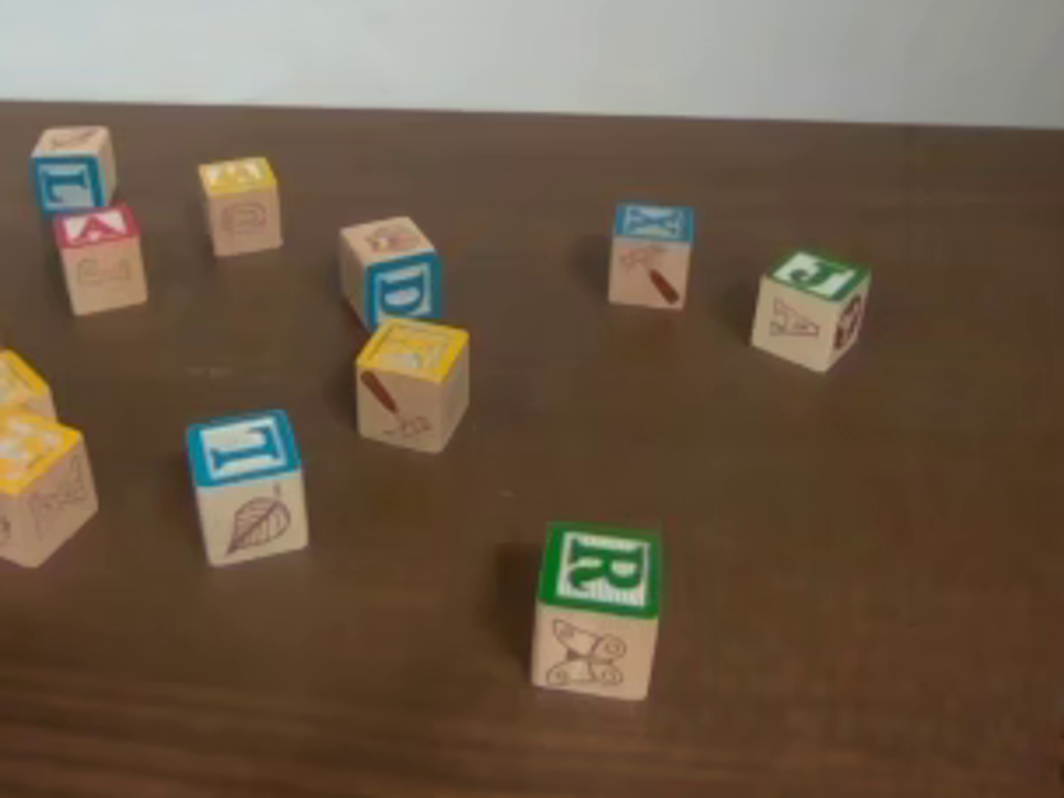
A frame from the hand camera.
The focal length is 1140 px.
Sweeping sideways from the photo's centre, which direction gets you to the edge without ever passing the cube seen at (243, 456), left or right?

Right

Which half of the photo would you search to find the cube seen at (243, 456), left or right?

Left

